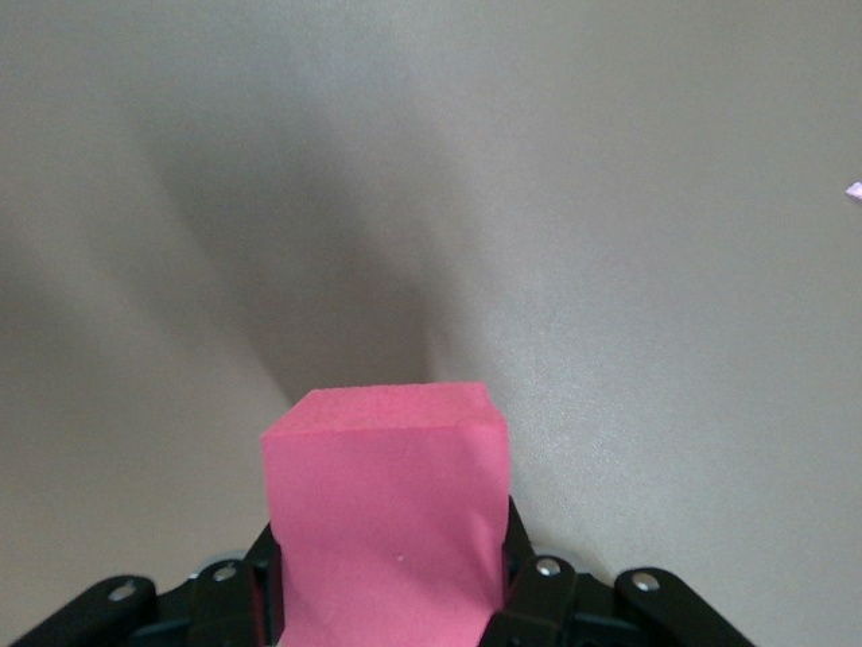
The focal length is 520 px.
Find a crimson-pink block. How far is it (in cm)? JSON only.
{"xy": [387, 477], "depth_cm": 12.1}
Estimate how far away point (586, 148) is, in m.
0.229
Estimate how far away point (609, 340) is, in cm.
23.8
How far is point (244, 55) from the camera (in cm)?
22.6
